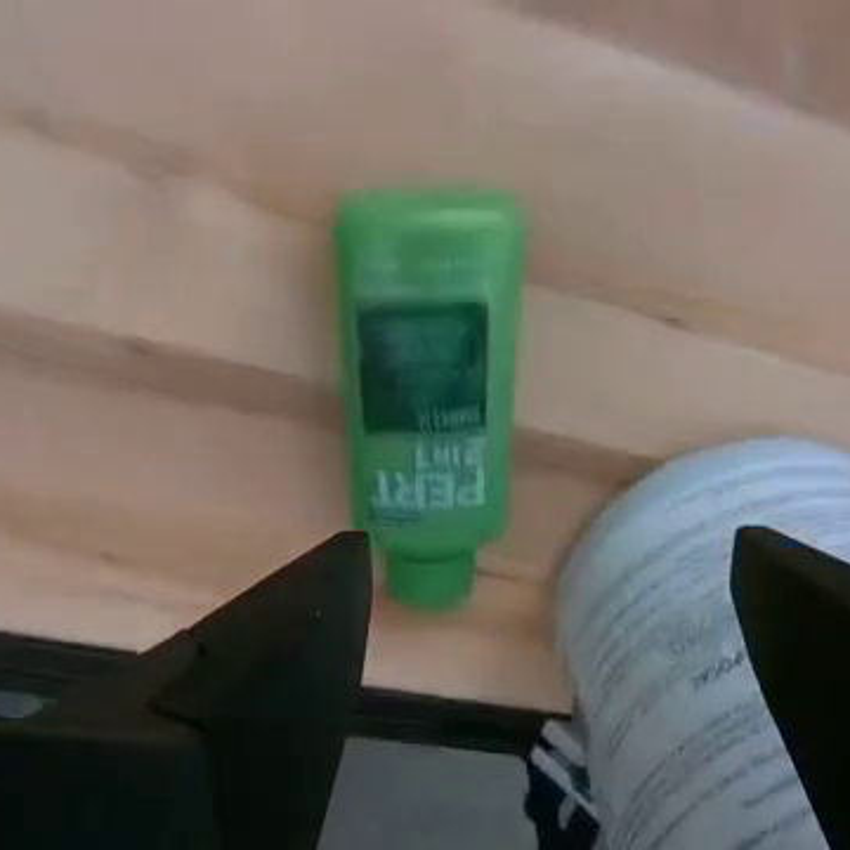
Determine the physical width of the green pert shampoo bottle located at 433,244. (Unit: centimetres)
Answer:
roughly 3.7 centimetres
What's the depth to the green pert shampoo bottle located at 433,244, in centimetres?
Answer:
Estimated at 15.2 centimetres.
